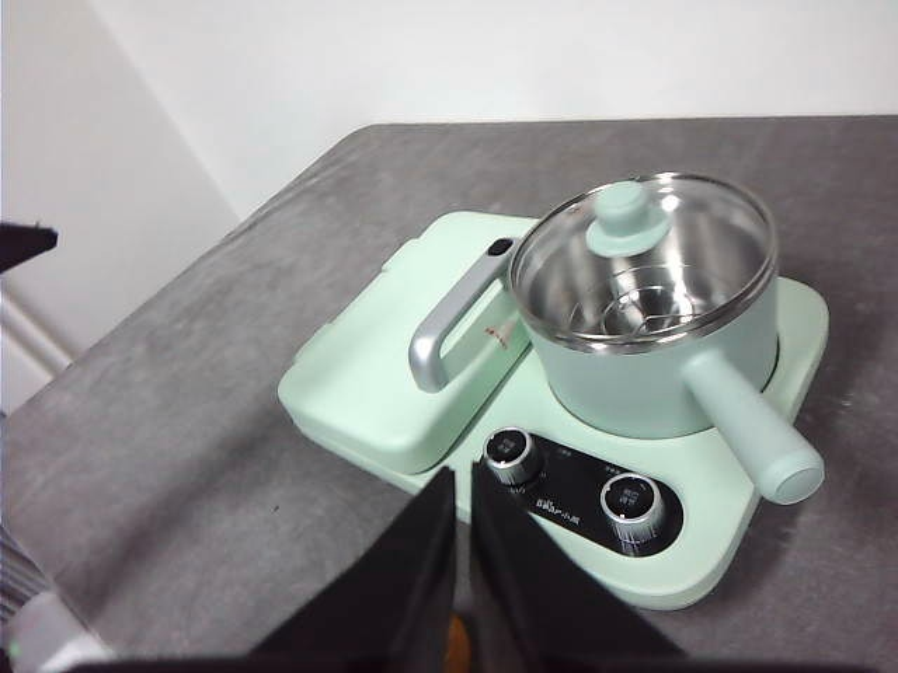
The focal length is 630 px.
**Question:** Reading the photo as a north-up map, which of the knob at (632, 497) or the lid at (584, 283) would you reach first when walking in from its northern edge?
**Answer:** The lid

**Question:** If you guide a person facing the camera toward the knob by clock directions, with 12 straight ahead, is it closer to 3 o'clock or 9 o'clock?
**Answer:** 9 o'clock

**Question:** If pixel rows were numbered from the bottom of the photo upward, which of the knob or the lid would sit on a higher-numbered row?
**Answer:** The lid

